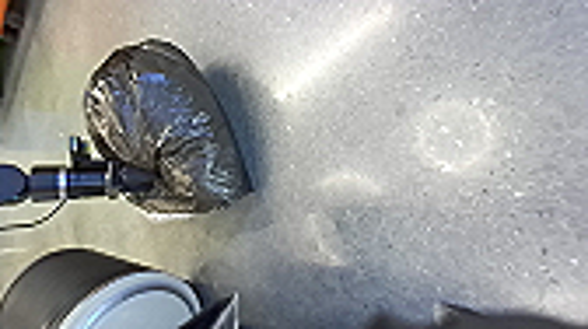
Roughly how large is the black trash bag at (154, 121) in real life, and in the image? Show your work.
Actual size ≈ 30.0 cm
Endpoints: (119, 49), (200, 212)
Size in pixels = sqrt((200 - 119)^2 + (212 - 49)^2) = 182 px
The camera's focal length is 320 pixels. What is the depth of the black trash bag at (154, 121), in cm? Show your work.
Distance = focal length * actual size / size in pixels = 320 * 30.0 / 182 = 52.7 cm
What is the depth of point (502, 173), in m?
0.351
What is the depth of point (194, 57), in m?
0.689
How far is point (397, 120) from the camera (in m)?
0.424
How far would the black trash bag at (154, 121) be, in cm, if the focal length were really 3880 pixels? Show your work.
Distance = focal length * actual size / size in pixels = 3880 * 30.0 / 182 = 639.6 cm
